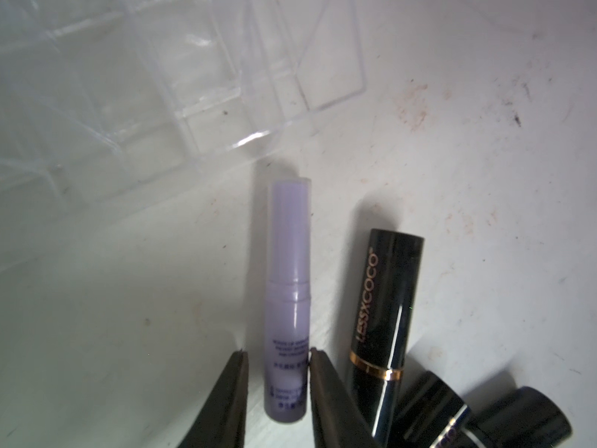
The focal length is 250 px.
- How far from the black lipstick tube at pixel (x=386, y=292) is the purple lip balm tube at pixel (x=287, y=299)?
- 3.8 centimeters.
